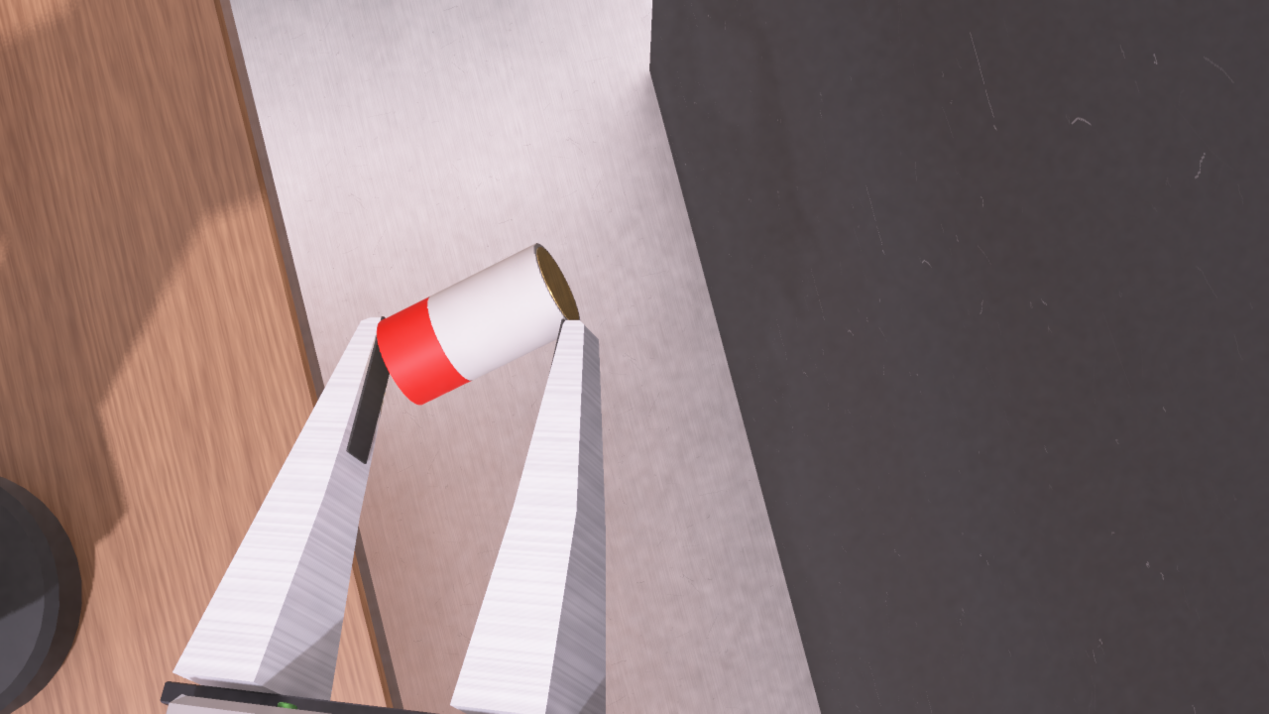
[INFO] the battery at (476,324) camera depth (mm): 494
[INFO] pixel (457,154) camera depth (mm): 1654
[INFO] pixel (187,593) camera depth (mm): 677
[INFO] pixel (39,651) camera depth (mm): 642
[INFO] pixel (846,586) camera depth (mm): 1151
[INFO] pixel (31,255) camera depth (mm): 689
